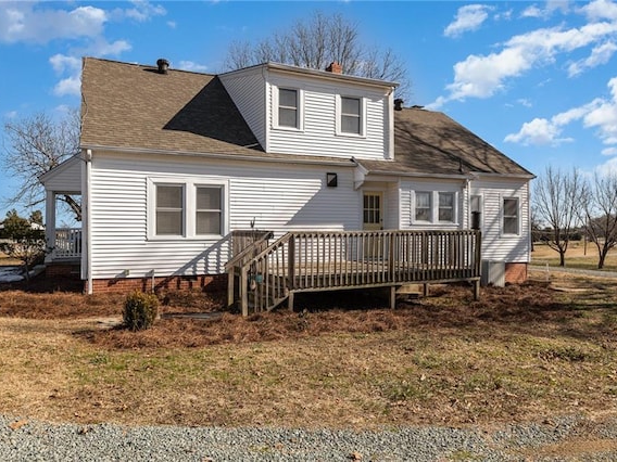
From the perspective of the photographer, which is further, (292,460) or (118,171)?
(118,171)

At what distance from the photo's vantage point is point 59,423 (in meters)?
4.06

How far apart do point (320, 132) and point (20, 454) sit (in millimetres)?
11262

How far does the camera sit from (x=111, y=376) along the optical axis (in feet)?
17.8

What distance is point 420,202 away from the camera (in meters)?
14.5

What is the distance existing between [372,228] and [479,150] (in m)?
5.99

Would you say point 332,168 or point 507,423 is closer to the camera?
point 507,423

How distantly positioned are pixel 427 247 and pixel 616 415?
6.41 meters

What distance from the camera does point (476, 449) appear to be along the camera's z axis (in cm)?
384

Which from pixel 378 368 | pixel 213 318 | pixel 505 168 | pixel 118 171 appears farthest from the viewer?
pixel 505 168

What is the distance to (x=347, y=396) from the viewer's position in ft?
16.5

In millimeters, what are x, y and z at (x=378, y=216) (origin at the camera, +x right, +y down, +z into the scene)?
(2117, -445, 14511)

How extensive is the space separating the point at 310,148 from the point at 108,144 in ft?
17.5

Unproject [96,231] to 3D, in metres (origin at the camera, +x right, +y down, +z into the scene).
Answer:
(-4.83, 0.01, 10.75)

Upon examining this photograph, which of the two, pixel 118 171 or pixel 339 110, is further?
pixel 339 110

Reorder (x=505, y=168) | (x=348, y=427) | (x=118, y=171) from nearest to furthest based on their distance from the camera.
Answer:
1. (x=348, y=427)
2. (x=118, y=171)
3. (x=505, y=168)

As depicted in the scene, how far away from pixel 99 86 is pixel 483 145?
1322 cm

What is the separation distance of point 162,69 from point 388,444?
1388 centimetres

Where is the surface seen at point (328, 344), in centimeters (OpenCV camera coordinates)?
(30, 173, 727)

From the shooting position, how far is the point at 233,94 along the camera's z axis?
14657mm

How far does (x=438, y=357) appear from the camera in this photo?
6621 millimetres

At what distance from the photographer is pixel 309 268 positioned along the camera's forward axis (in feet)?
35.1

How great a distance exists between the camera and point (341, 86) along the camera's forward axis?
13692mm
